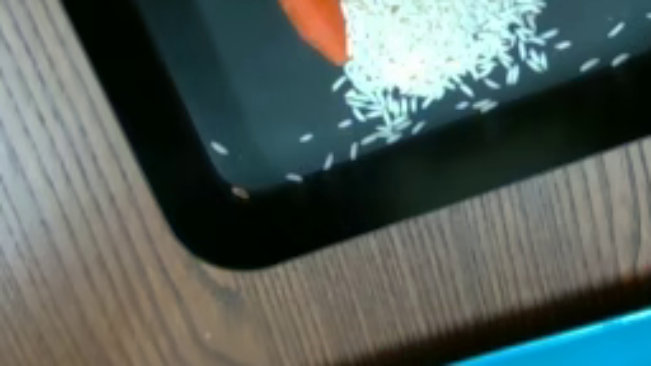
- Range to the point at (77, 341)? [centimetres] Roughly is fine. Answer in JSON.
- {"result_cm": 33}
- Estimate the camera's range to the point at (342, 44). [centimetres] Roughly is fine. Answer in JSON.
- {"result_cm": 27}
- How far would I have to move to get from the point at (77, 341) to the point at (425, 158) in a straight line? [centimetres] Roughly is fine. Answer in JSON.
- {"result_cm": 16}
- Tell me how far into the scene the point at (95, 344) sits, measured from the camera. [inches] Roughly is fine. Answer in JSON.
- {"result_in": 13}
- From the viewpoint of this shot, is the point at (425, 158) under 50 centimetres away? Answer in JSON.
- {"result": true}
